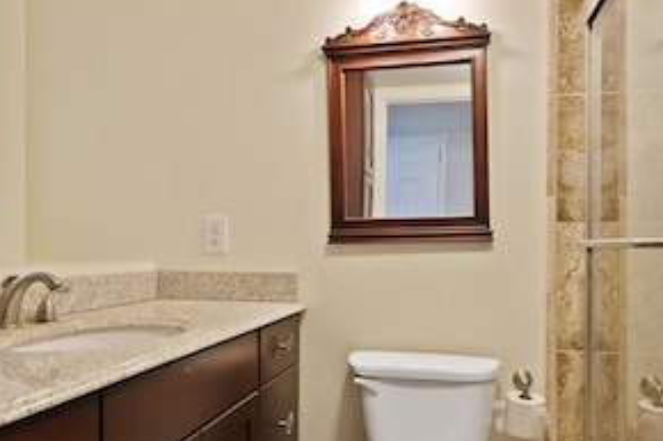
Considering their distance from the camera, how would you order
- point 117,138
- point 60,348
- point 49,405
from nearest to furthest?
point 49,405, point 60,348, point 117,138

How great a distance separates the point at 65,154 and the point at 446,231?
1396 millimetres

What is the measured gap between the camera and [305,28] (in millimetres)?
1970

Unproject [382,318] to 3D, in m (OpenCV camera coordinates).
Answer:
(0.17, 0.33, 1.87)

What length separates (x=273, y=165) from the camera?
1.97 meters

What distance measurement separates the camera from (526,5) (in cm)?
183

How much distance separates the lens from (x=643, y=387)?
1534mm

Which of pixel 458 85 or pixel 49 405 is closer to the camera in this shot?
pixel 49 405

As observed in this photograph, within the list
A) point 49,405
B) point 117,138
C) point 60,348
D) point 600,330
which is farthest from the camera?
point 117,138

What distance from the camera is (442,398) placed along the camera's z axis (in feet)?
5.33

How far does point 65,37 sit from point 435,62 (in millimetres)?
1334

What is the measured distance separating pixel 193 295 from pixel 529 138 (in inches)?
48.6

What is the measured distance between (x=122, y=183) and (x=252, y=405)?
1.02 metres

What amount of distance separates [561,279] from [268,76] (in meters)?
1.16

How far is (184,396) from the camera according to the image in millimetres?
1126

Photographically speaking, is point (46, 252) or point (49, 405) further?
point (46, 252)

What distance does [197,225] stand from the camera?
2.03 meters

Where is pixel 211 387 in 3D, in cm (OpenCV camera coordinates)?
(-26, 37, 125)

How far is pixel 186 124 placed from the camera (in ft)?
6.72

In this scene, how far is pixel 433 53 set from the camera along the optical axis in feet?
6.07

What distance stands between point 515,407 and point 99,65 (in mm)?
1821

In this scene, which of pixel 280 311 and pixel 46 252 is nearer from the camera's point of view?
pixel 280 311

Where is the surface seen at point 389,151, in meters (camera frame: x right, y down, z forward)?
(0.19, -0.22, 1.88)
